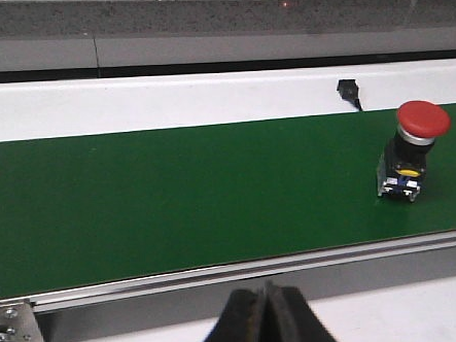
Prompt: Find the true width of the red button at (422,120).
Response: Maybe 3.7 cm.

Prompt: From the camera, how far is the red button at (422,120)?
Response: About 36.1 cm from the camera.

